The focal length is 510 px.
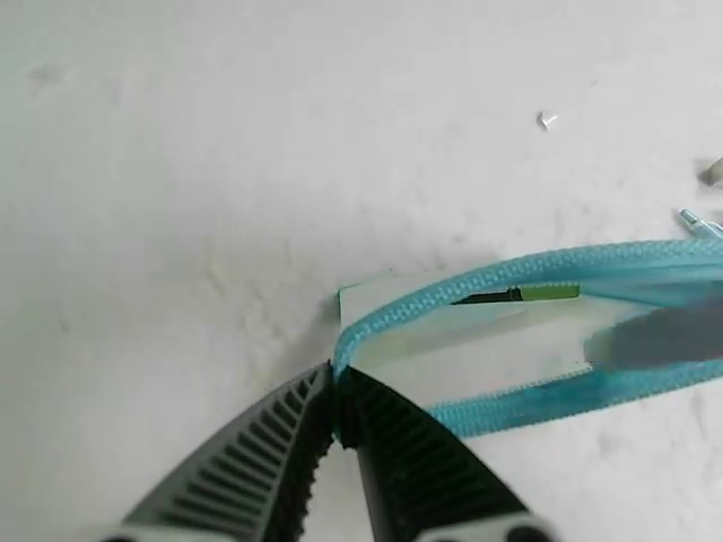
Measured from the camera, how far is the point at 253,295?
11.95 inches

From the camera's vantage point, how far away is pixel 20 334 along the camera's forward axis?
298mm

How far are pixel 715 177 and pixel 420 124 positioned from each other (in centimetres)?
18.2

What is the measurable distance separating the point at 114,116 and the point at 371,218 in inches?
6.61

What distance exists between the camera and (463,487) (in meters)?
0.087

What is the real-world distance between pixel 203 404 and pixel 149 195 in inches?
5.03

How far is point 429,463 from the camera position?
0.306 feet

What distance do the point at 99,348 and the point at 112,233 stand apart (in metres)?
0.068

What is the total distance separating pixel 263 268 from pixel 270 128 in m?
0.086

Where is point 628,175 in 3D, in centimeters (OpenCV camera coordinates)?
(17.0, -5.4, 31.4)

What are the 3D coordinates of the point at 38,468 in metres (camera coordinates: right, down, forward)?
(-0.175, 0.115, 0.289)

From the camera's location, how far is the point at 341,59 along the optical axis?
1.050ft

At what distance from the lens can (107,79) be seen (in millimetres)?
316

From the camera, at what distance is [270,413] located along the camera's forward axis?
0.352 ft

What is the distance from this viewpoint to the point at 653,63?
12.66 inches

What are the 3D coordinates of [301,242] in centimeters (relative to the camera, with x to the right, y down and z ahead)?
(-2.9, -1.3, 30.8)

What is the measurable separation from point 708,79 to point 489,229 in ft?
0.560

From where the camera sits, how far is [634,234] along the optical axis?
309 millimetres
